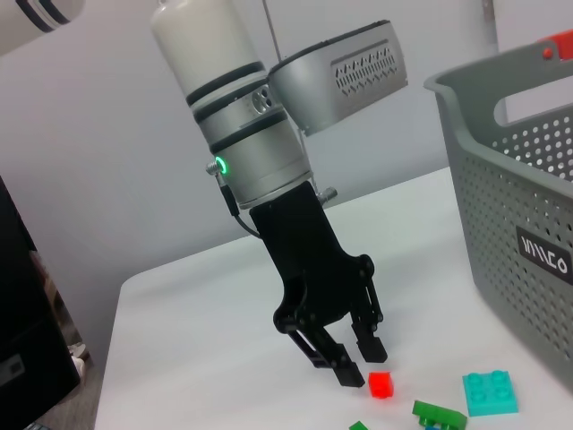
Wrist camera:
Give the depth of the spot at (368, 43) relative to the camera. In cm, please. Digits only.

34.7

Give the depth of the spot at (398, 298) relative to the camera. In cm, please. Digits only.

52.3

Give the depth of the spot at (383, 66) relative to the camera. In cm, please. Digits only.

35.6

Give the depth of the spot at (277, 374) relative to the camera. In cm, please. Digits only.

46.9

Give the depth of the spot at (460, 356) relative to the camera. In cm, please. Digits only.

42.5

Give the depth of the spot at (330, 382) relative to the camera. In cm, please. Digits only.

44.1

